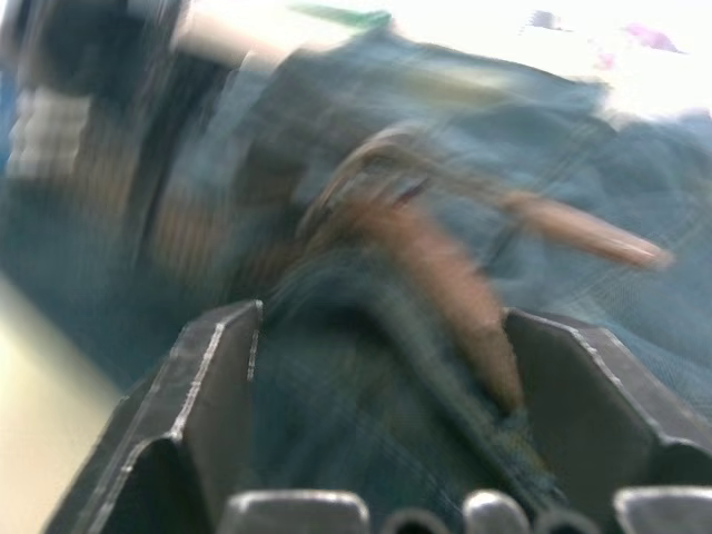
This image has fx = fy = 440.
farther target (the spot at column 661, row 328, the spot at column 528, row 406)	The spot at column 661, row 328.
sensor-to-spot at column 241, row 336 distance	7.7cm.
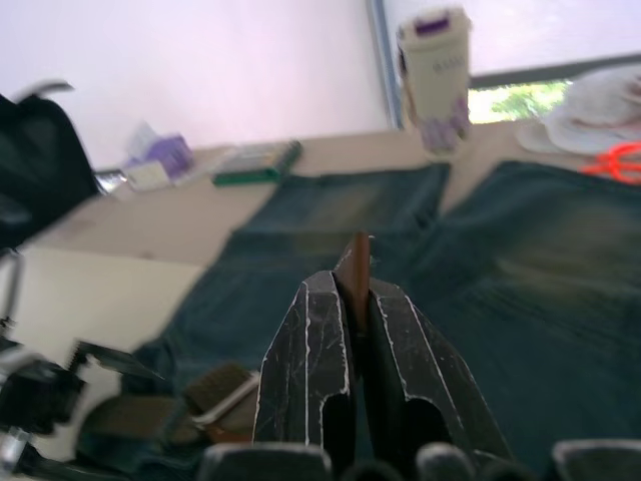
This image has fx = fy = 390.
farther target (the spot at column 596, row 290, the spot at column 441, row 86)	The spot at column 441, row 86.
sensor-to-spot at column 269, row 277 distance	42.8cm.
